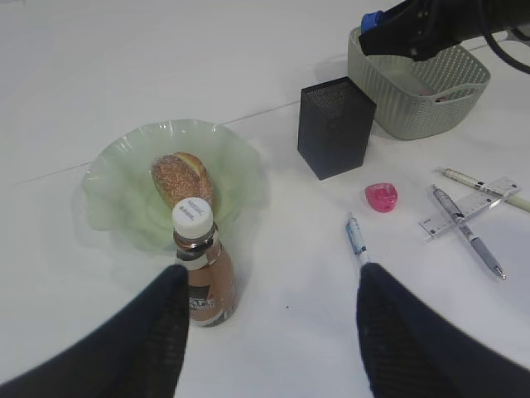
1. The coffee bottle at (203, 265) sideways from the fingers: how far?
0.058 m left
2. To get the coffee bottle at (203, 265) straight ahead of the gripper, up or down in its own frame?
down
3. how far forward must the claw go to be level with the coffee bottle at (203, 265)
0.205 m
